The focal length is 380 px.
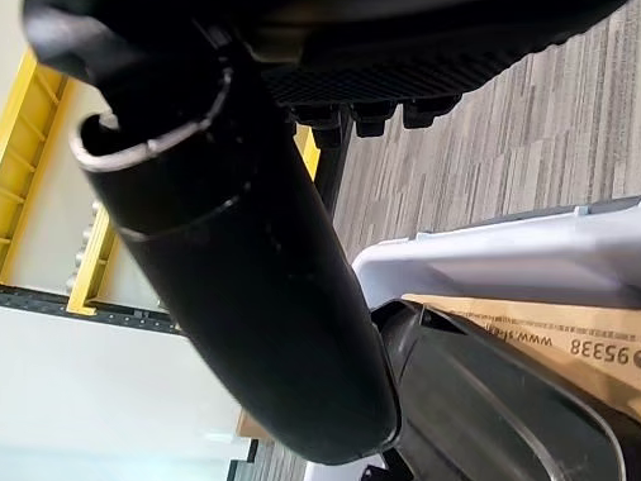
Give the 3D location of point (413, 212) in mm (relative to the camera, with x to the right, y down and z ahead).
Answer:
(289, -90, 1174)

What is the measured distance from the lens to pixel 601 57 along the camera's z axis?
0.710 m

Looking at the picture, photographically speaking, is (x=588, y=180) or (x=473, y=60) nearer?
(x=473, y=60)

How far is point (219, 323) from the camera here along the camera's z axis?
6.9 cm

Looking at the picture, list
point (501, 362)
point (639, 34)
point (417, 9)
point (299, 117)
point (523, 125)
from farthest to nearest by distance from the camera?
point (523, 125) > point (639, 34) > point (501, 362) > point (299, 117) > point (417, 9)

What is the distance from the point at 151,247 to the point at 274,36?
37mm

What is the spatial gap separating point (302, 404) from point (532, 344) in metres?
0.210

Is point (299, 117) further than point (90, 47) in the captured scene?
Yes

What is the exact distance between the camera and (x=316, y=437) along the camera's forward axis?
0.284ft

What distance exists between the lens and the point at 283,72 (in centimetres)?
6.4

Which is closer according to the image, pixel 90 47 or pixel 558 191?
pixel 90 47

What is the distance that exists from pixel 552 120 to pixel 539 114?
45 millimetres

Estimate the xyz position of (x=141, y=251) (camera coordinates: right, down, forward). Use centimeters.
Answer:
(-2.9, 0.2, 6.3)

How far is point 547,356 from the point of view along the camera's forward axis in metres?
0.226

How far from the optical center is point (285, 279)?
67 millimetres

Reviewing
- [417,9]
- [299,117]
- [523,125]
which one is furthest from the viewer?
[523,125]

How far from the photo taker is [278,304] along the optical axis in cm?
6.8

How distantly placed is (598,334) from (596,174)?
1.957 ft

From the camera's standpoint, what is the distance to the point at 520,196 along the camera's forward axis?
807 millimetres

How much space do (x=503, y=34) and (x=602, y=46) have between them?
0.904 m

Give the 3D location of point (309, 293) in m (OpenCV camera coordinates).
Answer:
(-0.002, 0.009, 0.070)

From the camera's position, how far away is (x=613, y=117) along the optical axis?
659 millimetres
